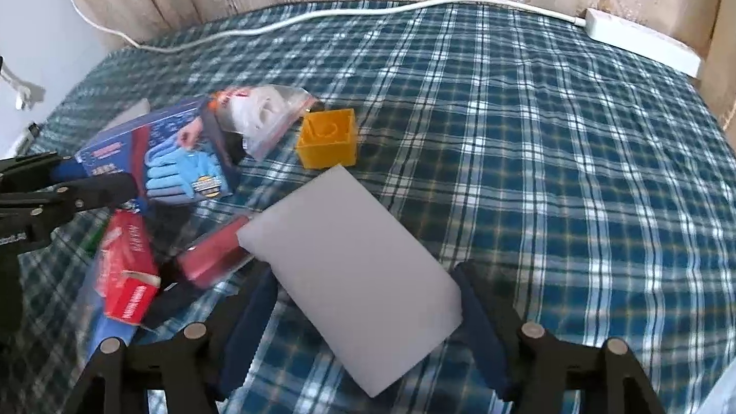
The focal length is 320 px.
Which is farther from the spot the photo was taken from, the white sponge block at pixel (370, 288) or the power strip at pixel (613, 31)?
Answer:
The power strip.
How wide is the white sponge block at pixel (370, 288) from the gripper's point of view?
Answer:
Approximately 4.7 cm.
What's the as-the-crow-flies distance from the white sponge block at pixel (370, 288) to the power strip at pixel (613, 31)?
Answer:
Approximately 38.3 cm.
